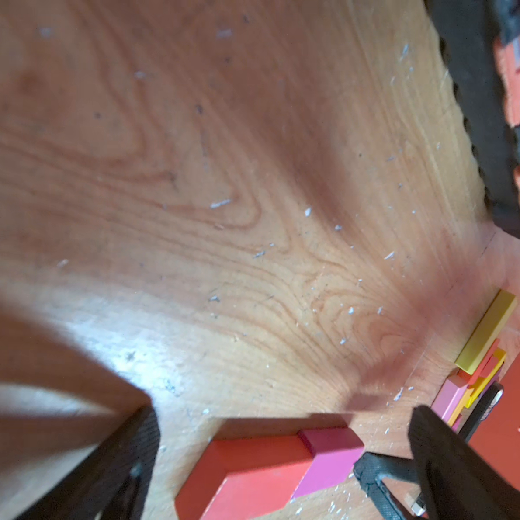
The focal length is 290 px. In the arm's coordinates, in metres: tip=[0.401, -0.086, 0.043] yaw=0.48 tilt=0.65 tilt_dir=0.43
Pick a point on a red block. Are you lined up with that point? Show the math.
Red block: at (254, 463)
Where the gripper would land if lowered vertically: (241, 370)
Gap right in the image: about -0.003 m
Gap up in the image: about -0.041 m
Image right, in the arm's axes = (cos(yaw), sin(yaw)) = (cos(0.48), sin(0.48)) = (0.887, 0.462)
Image up, in the arm's axes = (-sin(yaw), cos(yaw)) = (-0.462, 0.887)
Move = gap right * image right + gap up * image up = -0.003 * (0.887, 0.462) + (-0.041) * (-0.462, 0.887) = (0.016, -0.038) m
Target = tip + move = (0.401, -0.086) + (0.016, -0.038) = (0.417, -0.124) m
Length of the move = sqrt(0.016^2 + (-0.038)^2) = 0.041 m
Lined up (within 0.02 m)? 0.041 >= 0.02, so no
